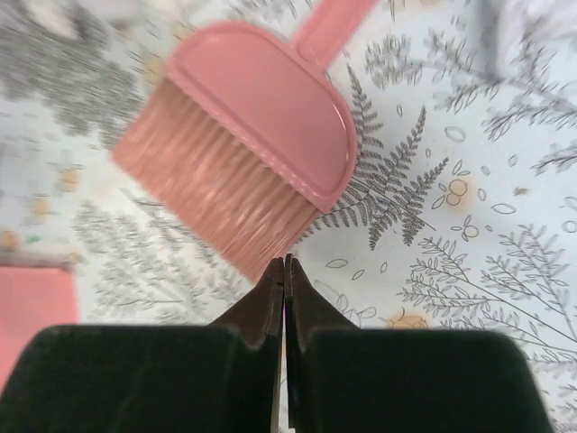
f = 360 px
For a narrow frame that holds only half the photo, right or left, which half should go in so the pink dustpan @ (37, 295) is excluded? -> right
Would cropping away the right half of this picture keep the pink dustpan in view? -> yes
